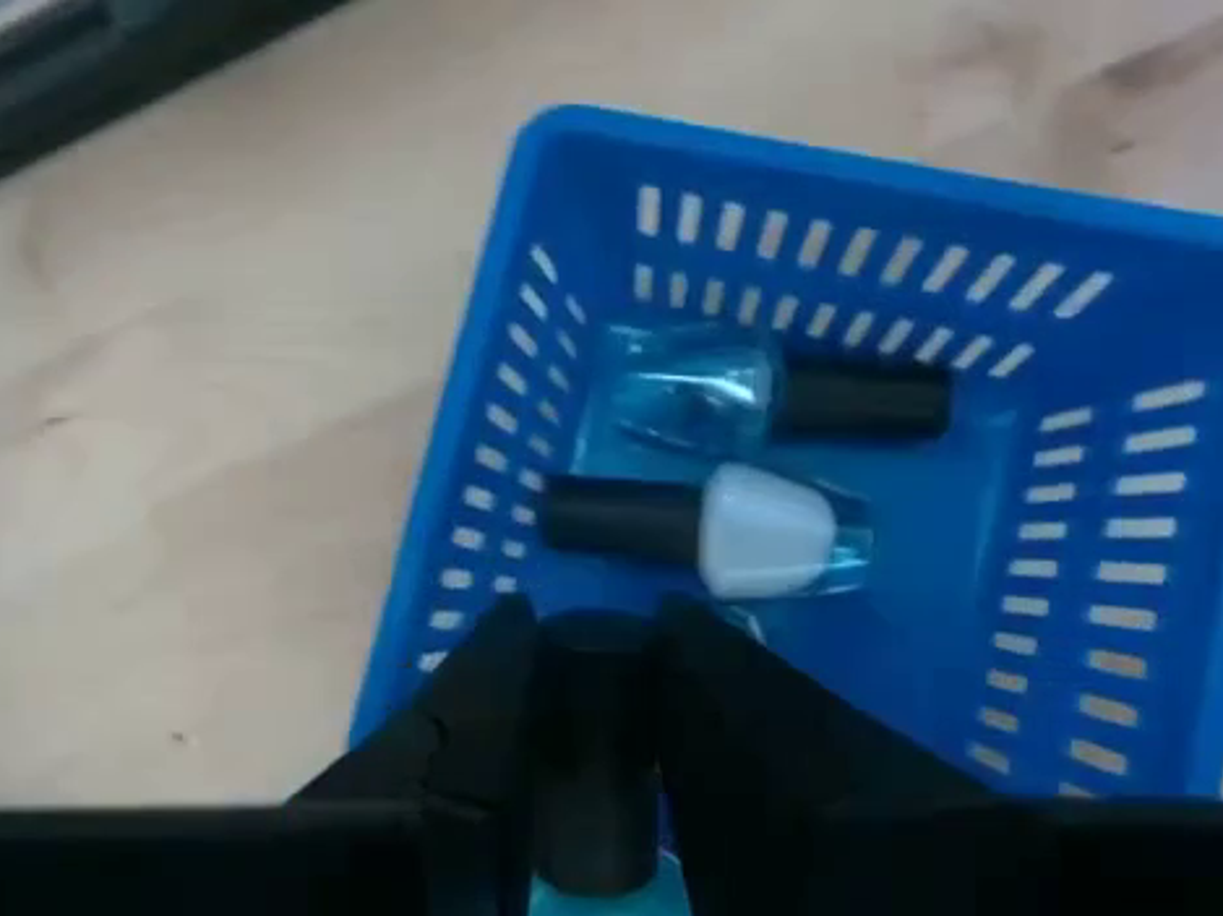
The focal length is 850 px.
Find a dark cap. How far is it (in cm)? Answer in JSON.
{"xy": [848, 400], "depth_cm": 16.2}
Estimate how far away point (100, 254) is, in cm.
20.6
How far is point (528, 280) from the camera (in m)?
0.142
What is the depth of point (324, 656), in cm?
18.6
